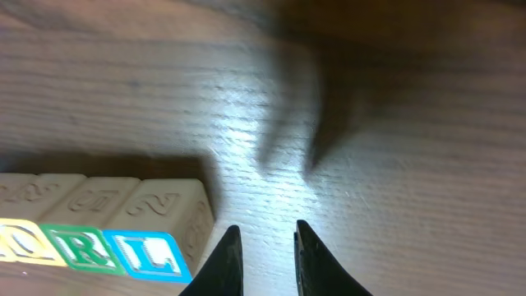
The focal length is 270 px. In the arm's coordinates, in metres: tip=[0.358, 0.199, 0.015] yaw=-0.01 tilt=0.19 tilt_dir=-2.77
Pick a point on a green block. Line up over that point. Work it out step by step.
Green block: at (79, 242)
Where the gripper would land: (270, 198)
Gap right in the picture ~ -0.072 m
Gap up in the picture ~ -0.009 m
Picture right, in the arm's axes = (cos(yaw), sin(yaw)) = (cos(-0.01), sin(-0.01)) = (1.000, -0.010)
Picture up, in the arm's axes = (-sin(yaw), cos(yaw)) = (0.010, 1.000)
Move = gap right * picture right + gap up * picture up = -0.072 * (1.000, -0.010) + (-0.009) * (0.010, 1.000) = (-0.072, -0.008) m
Goal = tip + move = (0.358, 0.199) + (-0.072, -0.008) = (0.286, 0.191) m
Length of the move = sqrt((-0.072)**2 + (-0.008)**2) = 0.072 m
Lined up before the move (within 0.02 m)? 0.072 >= 0.02, so no
